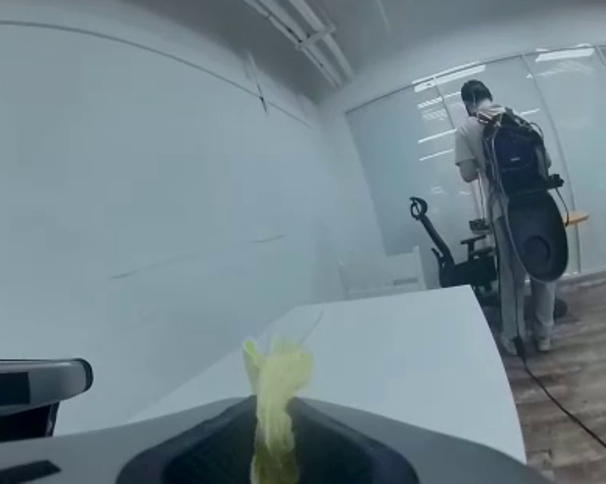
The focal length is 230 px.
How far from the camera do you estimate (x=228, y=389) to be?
0.380m

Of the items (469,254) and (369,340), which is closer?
(369,340)

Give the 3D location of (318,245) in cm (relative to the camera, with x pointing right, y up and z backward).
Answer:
(11.2, -2.1, -169.3)

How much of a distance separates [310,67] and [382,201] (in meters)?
1.792

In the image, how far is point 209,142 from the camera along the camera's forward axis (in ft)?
3.480

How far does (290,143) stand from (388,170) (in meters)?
1.156

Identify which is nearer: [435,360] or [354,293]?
[435,360]

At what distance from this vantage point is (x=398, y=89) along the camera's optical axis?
224.1cm

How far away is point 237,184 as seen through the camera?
1148 millimetres

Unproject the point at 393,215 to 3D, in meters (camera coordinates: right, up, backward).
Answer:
(0.936, 0.287, -2.411)

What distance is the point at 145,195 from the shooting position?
28.65 inches

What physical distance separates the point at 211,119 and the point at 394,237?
2.017 m

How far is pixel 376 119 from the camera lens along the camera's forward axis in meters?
2.379

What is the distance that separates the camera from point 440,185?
86.73 inches

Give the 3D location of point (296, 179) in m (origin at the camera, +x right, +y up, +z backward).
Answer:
(-0.041, 0.448, -1.690)

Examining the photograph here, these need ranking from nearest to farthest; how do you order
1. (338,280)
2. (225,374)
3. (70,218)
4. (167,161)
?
1. (225,374)
2. (70,218)
3. (167,161)
4. (338,280)

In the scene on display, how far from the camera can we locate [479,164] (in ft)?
3.736

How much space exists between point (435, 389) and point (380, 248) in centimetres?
232.9

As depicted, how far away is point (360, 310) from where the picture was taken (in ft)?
2.120

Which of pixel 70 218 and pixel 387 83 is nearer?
pixel 70 218

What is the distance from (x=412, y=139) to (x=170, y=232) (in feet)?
7.849

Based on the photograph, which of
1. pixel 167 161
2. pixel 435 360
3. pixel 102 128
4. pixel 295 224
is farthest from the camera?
pixel 295 224

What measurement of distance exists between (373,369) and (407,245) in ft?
7.396
